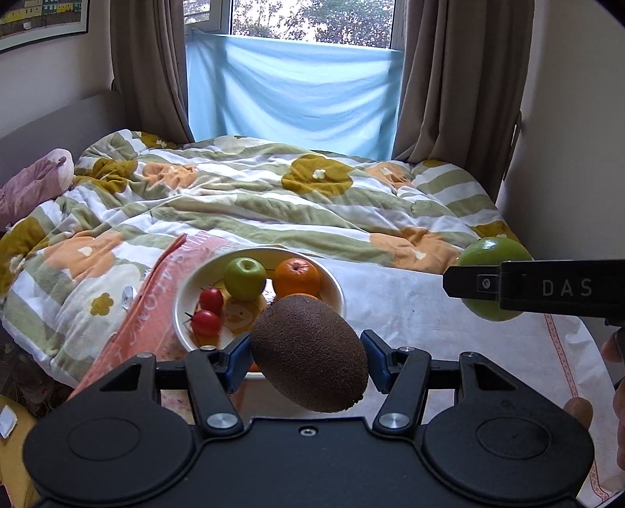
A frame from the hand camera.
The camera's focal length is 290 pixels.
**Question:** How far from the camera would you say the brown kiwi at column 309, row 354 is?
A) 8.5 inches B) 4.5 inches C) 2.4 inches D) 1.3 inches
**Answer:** B) 4.5 inches

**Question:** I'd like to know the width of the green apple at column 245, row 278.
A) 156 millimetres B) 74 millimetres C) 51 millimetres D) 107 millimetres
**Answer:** C) 51 millimetres

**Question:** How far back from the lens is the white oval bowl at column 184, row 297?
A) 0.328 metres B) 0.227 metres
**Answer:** A) 0.328 metres

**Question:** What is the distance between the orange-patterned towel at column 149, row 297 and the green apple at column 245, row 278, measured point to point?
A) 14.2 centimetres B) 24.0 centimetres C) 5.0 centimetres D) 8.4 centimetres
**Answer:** A) 14.2 centimetres

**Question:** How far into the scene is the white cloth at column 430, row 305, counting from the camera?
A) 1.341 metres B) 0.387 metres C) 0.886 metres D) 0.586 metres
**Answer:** B) 0.387 metres

